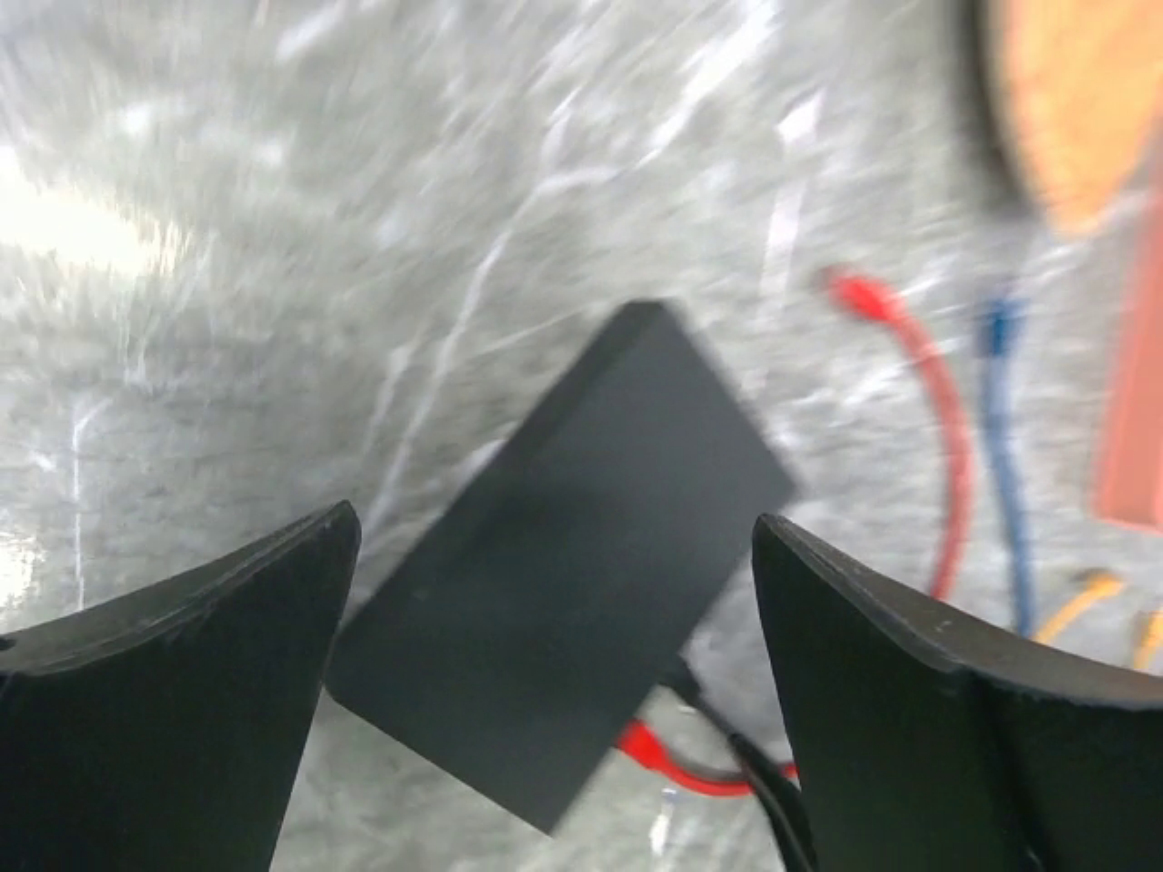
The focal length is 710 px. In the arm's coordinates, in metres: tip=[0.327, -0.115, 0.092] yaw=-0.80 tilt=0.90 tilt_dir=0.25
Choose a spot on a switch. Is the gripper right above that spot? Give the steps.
Switch: at (564, 582)
Where the gripper would land: (413, 464)
Error right in the picture ≈ 0.040 m
Error up in the picture ≈ -0.038 m
Picture right, in the arm's axes = (cos(yaw), sin(yaw)) = (cos(-0.80), sin(-0.80)) = (0.697, -0.717)
Picture up, in the arm's axes = (-sin(yaw), cos(yaw)) = (0.717, 0.697)
Move = error right · picture right + error up · picture up = 0.040 · (0.697, -0.717) + (-0.038) · (0.717, 0.697) = (0.001, -0.055) m
Goal = tip + move = (0.327, -0.115) + (0.001, -0.055) = (0.328, -0.170) m
Length of the move = √(0.001² + (-0.055)²) = 0.055 m
Lined up (within 0.02 m)? 0.055 ≥ 0.02, so no
